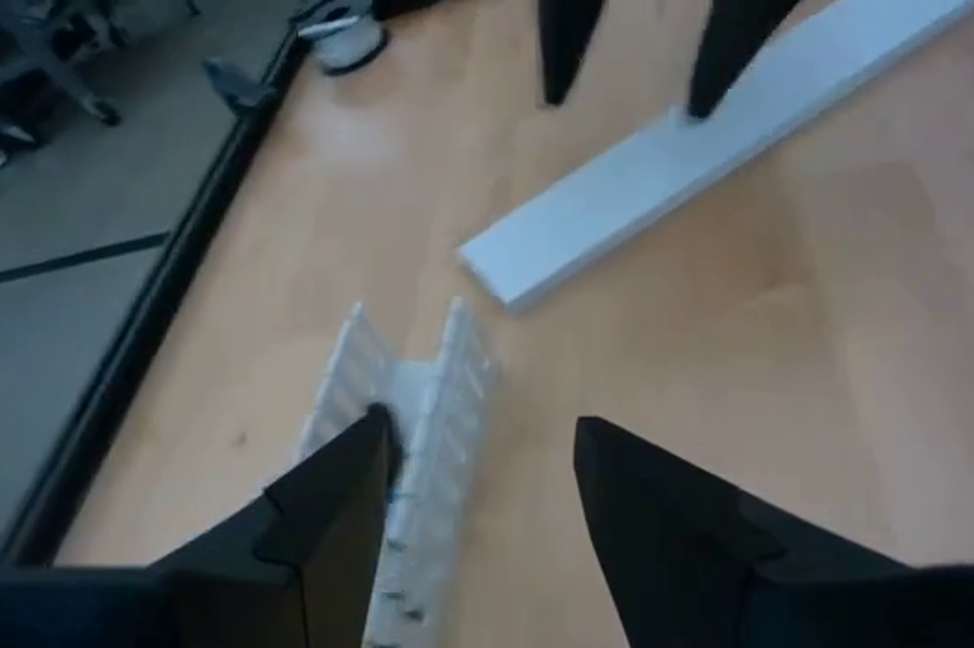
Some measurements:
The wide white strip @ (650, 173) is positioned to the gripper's right.
